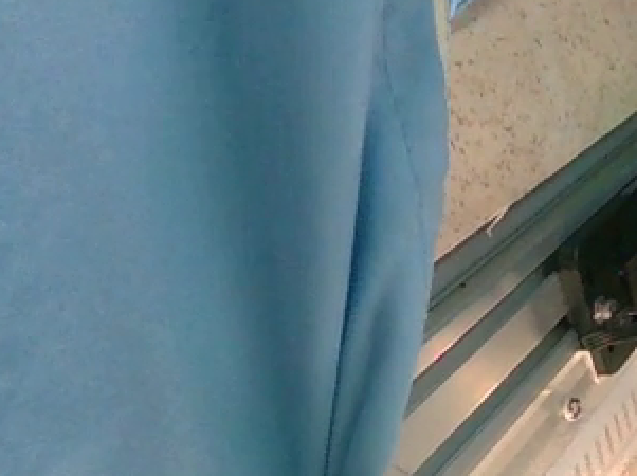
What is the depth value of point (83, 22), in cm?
18.0
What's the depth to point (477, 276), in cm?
33.8
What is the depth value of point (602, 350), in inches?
15.3
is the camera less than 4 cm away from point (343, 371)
No.
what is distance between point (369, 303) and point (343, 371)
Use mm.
10
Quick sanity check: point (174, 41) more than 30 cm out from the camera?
No.
